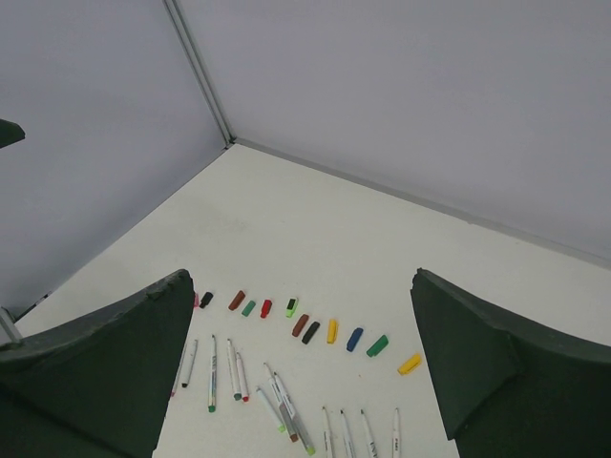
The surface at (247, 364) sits 24.6 inches from the camera.
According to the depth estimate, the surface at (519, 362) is 2.9 inches from the camera.
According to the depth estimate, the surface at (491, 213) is 28.3 inches from the camera.
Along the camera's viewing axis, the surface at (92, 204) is 36.3 inches out.
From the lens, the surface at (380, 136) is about 30.2 inches away.
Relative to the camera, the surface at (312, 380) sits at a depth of 23.0 inches.
